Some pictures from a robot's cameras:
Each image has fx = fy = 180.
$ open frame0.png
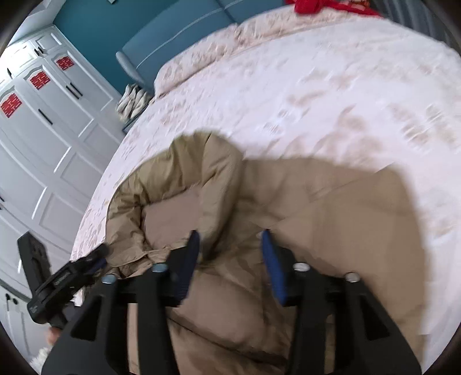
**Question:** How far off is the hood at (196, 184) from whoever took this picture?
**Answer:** 22.9 centimeters

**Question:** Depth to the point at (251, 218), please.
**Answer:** 14.6 centimeters

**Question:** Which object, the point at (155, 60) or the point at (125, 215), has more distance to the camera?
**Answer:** The point at (155, 60)

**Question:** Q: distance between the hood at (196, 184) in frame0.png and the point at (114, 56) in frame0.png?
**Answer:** 189.8 centimeters

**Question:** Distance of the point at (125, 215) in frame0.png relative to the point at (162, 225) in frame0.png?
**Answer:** 7.1 centimeters

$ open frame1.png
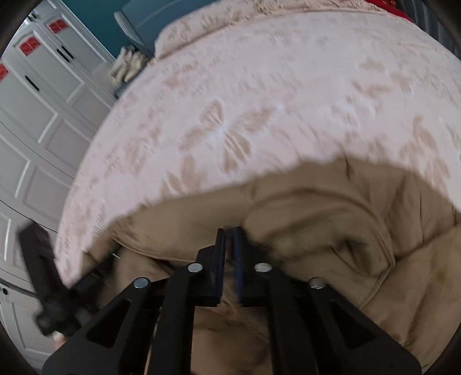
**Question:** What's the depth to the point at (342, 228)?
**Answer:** 8.8 centimeters

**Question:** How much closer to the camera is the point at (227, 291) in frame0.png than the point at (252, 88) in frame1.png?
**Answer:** 13.3 centimeters

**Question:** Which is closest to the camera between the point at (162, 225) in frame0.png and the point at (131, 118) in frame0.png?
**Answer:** The point at (162, 225) in frame0.png

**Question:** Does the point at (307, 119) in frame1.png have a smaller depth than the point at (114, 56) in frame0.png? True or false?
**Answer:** True

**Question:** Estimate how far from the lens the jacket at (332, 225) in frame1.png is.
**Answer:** 9.3 centimeters

